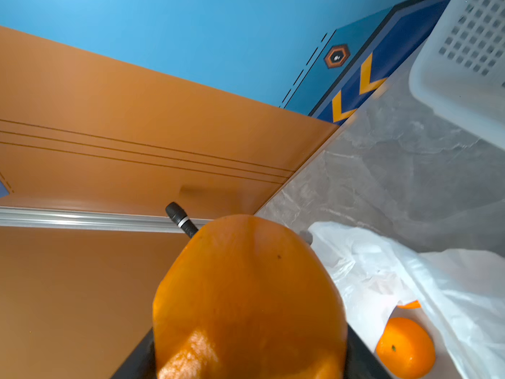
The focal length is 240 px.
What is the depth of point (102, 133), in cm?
53.5
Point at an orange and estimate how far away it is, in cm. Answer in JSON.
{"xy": [251, 325], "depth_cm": 6.7}
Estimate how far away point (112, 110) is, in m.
0.487
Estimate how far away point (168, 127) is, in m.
0.544
